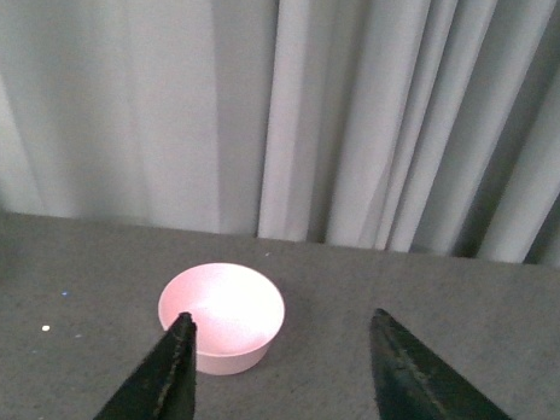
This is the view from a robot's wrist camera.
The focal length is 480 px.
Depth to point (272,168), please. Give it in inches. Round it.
22 inches

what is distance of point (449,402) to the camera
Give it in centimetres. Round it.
7 centimetres

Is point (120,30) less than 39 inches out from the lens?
yes

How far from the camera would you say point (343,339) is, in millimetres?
505 millimetres

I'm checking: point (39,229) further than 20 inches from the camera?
yes

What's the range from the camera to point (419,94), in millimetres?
497 millimetres

